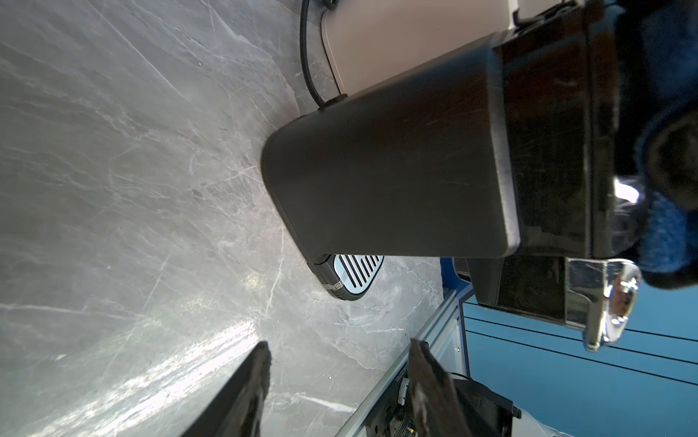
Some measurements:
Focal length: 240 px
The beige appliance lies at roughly twenty-seven centimetres from the camera.
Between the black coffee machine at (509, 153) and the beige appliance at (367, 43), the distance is twenty-two centimetres.
